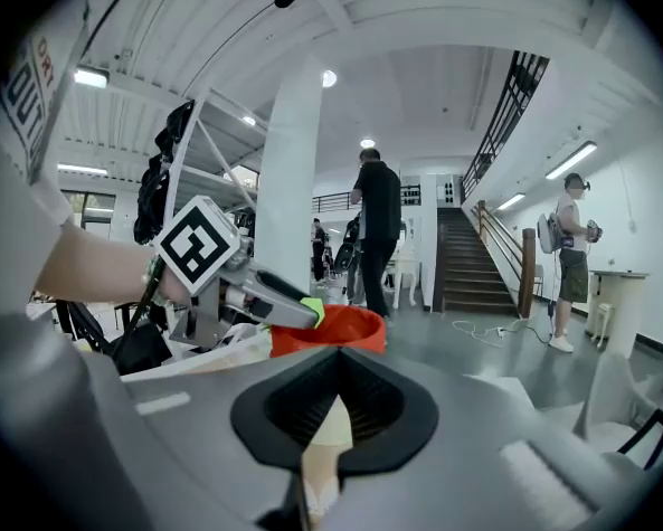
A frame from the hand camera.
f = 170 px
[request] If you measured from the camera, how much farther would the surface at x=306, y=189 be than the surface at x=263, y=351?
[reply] In this image, the surface at x=306, y=189 is behind the surface at x=263, y=351 by roughly 0.5 m.
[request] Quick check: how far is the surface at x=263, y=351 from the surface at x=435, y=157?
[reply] distance from the surface at x=263, y=351 to the surface at x=435, y=157 is roughly 7.6 m
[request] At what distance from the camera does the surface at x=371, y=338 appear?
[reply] The surface at x=371, y=338 lies at roughly 0.2 m from the camera.
